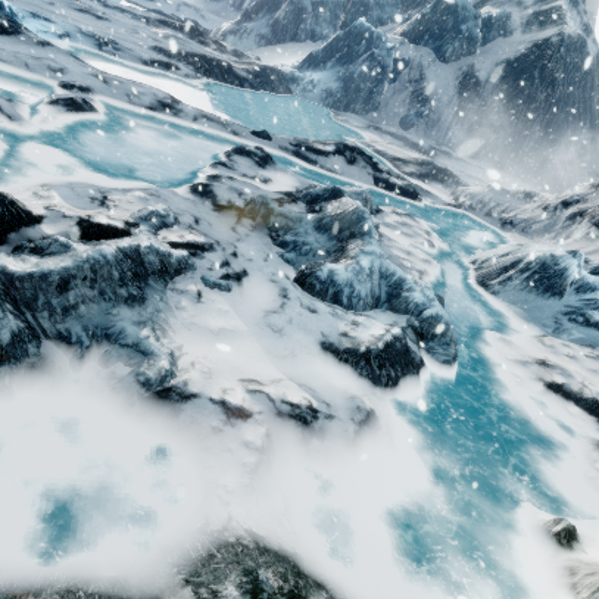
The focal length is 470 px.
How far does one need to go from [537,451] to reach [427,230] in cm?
847

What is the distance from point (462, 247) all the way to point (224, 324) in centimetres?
1104

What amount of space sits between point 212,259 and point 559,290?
8.54 meters

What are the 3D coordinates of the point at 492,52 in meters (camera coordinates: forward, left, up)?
(40.80, -15.31, 20.08)

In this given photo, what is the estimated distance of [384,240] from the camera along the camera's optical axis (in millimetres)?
11566

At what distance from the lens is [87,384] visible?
438 centimetres

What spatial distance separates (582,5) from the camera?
45212 mm

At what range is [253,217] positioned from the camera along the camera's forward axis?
905 centimetres

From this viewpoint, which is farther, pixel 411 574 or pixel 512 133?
pixel 512 133

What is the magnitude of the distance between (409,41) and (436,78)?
489cm

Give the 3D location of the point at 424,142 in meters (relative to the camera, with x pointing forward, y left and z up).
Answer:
(32.42, -7.99, 10.36)

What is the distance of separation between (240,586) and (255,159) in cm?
1172

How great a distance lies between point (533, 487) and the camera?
20.9 feet

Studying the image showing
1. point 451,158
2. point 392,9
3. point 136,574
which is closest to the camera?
point 136,574

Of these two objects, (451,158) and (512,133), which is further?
(512,133)

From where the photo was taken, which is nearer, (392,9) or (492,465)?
(492,465)

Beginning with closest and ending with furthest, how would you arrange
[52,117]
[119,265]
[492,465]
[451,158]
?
[119,265], [492,465], [52,117], [451,158]

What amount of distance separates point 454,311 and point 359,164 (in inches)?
338

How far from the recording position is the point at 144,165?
10787mm

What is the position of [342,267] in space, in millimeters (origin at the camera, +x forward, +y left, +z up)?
(8093, -668, 544)

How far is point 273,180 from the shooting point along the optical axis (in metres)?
12.8

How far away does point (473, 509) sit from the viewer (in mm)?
5583

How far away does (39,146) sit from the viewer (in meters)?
8.66
